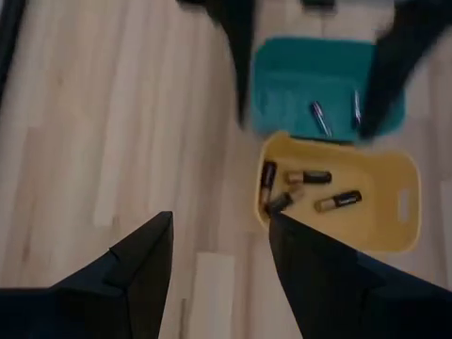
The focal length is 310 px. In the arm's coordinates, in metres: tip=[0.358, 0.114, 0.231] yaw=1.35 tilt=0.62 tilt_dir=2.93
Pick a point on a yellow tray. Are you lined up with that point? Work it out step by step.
Yellow tray: at (375, 225)
Spot straight below the gripper: (203, 246)
Offset right in the picture: about 0.183 m
Offset up in the picture: about 0.022 m
Picture right, in the arm's axes = (cos(yaw), sin(yaw)) = (cos(1.35), sin(1.35)) = (0.219, 0.976)
Picture up, in the arm's axes = (-sin(yaw), cos(yaw)) = (-0.976, 0.219)
Move = offset right * picture right + offset up * picture up = 0.183 * (0.219, 0.976) + 0.022 * (-0.976, 0.219) = (0.019, 0.183) m
New position = tip + move = (0.358, 0.114) + (0.019, 0.183) = (0.377, 0.297) m
Length of the move = sqrt(0.019^2 + 0.183^2) = 0.184 m
Lined up (within 0.02 m)? 0.184 >= 0.02, so no
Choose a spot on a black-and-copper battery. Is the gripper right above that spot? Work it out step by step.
Black-and-copper battery: at (347, 198)
Spot straight below the gripper: (203, 246)
Offset right in the picture: about 0.159 m
Offset up in the picture: about 0.052 m
Picture right, in the arm's axes = (cos(yaw), sin(yaw)) = (cos(1.35), sin(1.35)) = (0.219, 0.976)
Picture up, in the arm's axes = (-sin(yaw), cos(yaw)) = (-0.976, 0.219)
Move = offset right * picture right + offset up * picture up = 0.159 * (0.219, 0.976) + 0.052 * (-0.976, 0.219) = (-0.016, 0.167) m
New position = tip + move = (0.358, 0.114) + (-0.016, 0.167) = (0.342, 0.281) m
Length of the move = sqrt((-0.016)^2 + 0.167^2) = 0.168 m
Lined up (within 0.02 m)? 0.168 >= 0.02, so no
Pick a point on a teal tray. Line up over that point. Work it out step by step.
Teal tray: at (308, 70)
Spot straight below the gripper: (203, 246)
Offset right in the picture: about 0.127 m
Offset up in the picture: about 0.206 m
Picture right, in the arm's axes = (cos(yaw), sin(yaw)) = (cos(1.35), sin(1.35)) = (0.219, 0.976)
Picture up, in the arm's axes = (-sin(yaw), cos(yaw)) = (-0.976, 0.219)
Move = offset right * picture right + offset up * picture up = 0.127 * (0.219, 0.976) + 0.206 * (-0.976, 0.219) = (-0.173, 0.169) m
New position = tip + move = (0.358, 0.114) + (-0.173, 0.169) = (0.185, 0.283) m
Length of the move = sqrt((-0.173)^2 + 0.169^2) = 0.242 m
Already lined up (within 0.02 m)? 0.242 >= 0.02, so no
